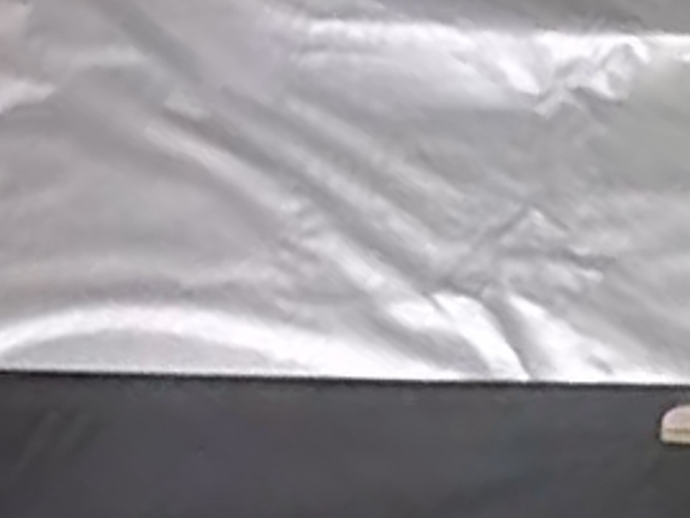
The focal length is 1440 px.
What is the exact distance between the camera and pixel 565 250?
2.711 ft

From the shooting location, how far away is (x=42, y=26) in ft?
3.145

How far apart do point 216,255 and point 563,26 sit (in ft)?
0.965

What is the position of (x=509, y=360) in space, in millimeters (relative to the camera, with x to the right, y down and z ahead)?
(86, 53, 763)

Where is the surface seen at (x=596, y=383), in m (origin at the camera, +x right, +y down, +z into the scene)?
(0.130, 0.065, 0.753)

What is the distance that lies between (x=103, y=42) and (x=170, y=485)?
0.364 meters

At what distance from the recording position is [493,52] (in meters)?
0.928

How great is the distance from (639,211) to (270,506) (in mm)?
294

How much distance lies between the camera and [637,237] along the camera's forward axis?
2.723 ft

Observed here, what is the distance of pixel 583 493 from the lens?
699 mm

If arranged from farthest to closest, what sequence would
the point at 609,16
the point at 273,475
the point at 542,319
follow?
the point at 609,16 > the point at 542,319 > the point at 273,475

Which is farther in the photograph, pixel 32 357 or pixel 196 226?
pixel 196 226

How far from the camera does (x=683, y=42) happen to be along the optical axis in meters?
0.944

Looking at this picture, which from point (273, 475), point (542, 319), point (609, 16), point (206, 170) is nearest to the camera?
point (273, 475)

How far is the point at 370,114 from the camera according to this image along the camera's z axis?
88.8cm

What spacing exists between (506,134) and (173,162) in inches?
7.98

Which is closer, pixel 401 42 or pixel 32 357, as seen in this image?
pixel 32 357

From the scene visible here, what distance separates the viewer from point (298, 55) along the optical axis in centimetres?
92.3

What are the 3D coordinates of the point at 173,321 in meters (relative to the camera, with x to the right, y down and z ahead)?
(-0.093, 0.034, 0.773)

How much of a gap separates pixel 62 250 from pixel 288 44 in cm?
21.4

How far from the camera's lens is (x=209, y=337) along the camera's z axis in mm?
767

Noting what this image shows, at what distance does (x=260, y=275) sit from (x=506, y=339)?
0.143 m
